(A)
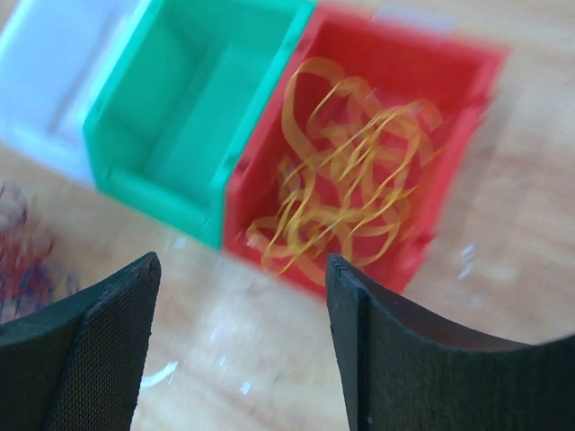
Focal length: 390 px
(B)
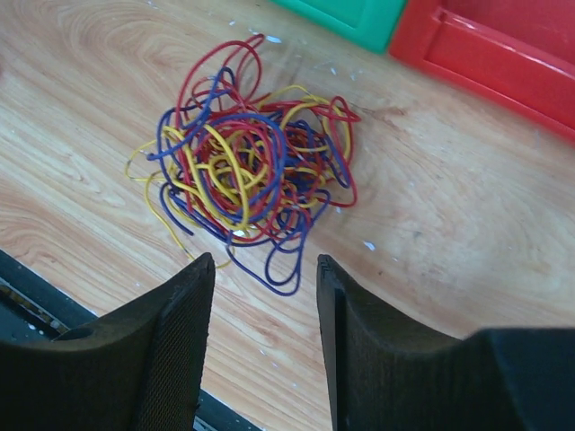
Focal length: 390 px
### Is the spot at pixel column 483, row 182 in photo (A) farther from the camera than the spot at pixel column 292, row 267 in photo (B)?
Yes.

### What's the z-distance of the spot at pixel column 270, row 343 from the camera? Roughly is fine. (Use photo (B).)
About 235 mm.

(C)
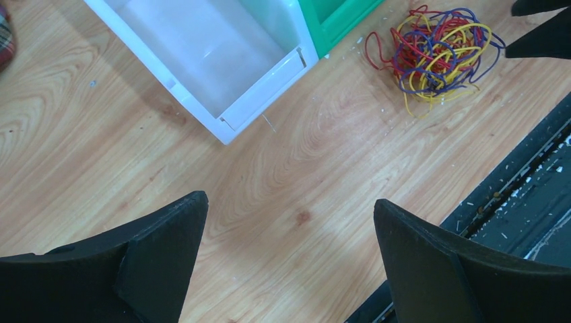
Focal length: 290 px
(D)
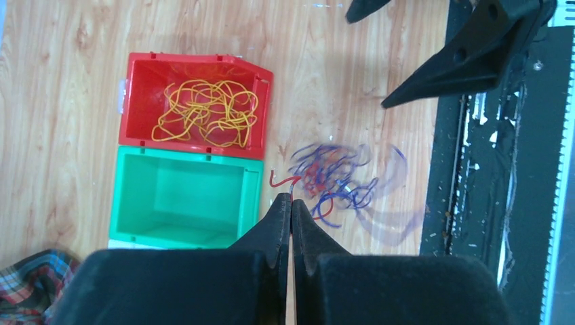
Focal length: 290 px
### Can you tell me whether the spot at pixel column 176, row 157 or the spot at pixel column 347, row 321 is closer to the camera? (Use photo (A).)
The spot at pixel column 347, row 321.

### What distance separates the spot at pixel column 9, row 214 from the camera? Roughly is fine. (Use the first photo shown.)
About 356 mm.

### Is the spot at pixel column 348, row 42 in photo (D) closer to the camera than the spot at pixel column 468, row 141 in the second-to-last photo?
No.

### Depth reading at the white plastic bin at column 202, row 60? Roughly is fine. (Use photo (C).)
About 291 mm.

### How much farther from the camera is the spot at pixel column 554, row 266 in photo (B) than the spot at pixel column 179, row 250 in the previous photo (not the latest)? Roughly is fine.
78 mm.

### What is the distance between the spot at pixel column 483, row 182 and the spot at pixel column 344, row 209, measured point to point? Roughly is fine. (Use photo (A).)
About 102 mm.

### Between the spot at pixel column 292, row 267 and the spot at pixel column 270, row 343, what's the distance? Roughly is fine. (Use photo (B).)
About 50 mm.

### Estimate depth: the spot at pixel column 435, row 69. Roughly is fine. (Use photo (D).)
About 186 mm.

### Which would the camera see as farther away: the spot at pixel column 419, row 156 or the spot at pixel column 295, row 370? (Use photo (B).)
The spot at pixel column 295, row 370.

